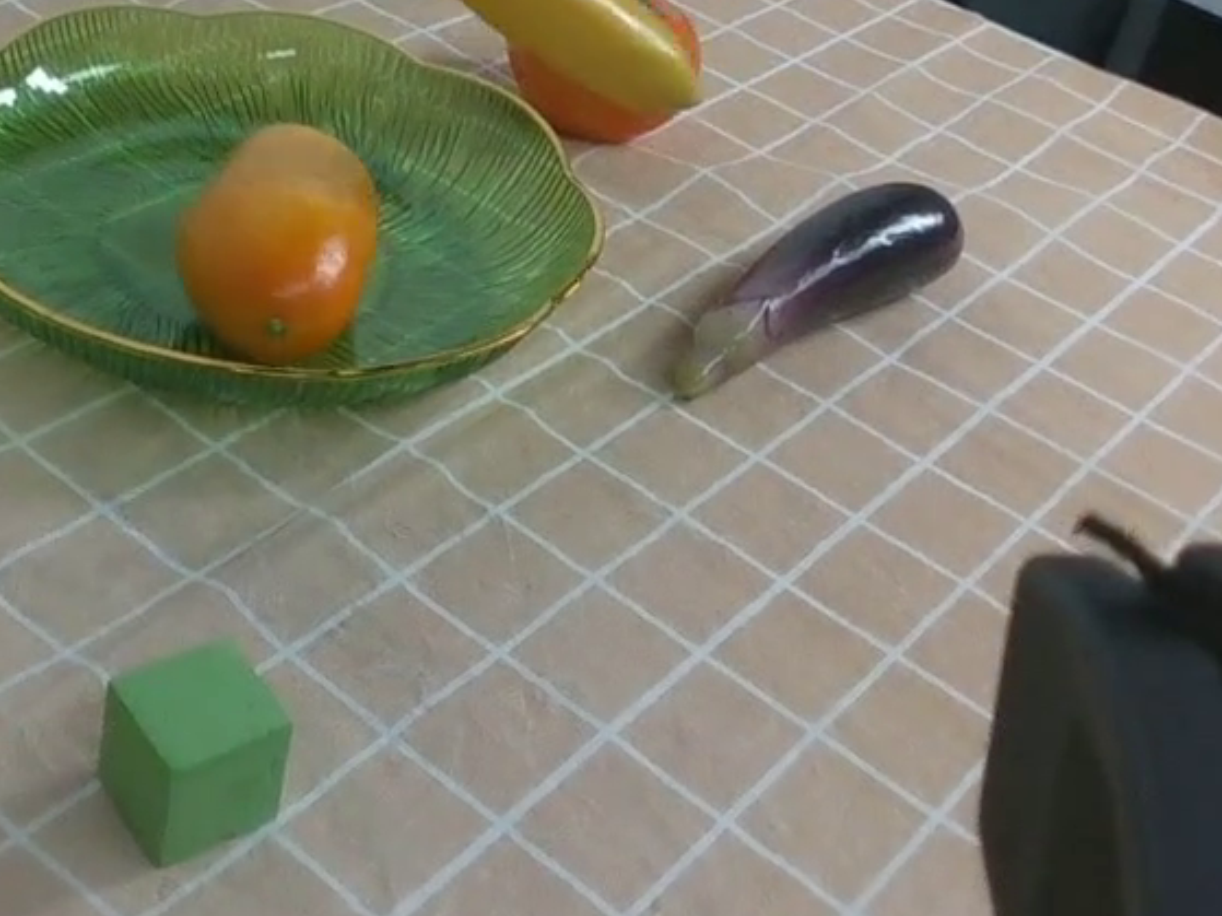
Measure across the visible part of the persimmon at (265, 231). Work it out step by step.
Actual span ≈ 6.5 cm
Opposite edges: (208, 186), (357, 304)
Apparent span = √((357 − 208)² + (304 − 186)²) = 190 px
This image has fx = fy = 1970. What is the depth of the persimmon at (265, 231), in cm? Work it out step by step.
Depth = focal length × actual span ÷ apparent span = 1970 × 6.5 ÷ 190 = 67.4 cm
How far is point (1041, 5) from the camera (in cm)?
145.9
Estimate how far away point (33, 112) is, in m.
0.77
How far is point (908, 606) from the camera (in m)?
0.65
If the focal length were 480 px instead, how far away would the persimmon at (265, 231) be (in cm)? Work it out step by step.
Depth = focal length × actual span ÷ apparent span = 480 × 6.5 ÷ 190 = 16.4 cm
